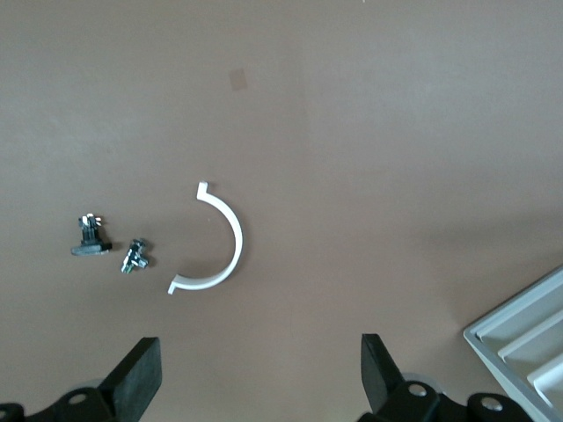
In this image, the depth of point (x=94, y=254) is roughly 22.7 inches.
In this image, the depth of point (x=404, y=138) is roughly 20.8 inches.
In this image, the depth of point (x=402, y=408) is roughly 3.8 inches.
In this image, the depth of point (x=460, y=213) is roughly 21.7 inches.
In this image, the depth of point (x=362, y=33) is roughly 19.7 inches.
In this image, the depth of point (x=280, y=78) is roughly 20.3 inches.
